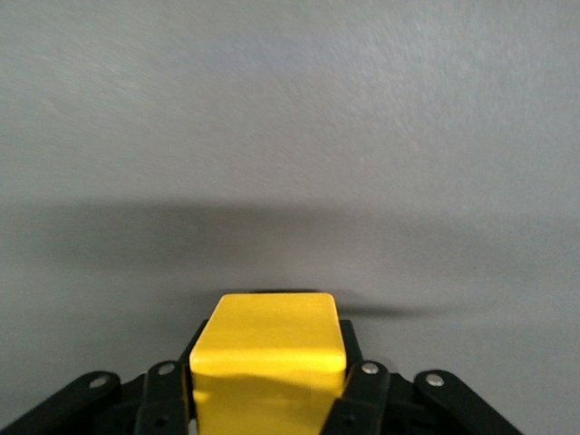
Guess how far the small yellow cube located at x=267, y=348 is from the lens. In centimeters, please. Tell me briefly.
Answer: Along the camera's viewing axis, the small yellow cube located at x=267, y=348 is 11.2 centimeters out.
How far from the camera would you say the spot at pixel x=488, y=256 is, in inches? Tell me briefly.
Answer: The camera sees the spot at pixel x=488, y=256 at a depth of 6.6 inches.
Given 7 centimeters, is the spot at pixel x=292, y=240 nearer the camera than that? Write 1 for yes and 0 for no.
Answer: 0
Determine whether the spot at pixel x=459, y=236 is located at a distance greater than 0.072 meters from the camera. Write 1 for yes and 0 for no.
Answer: 1
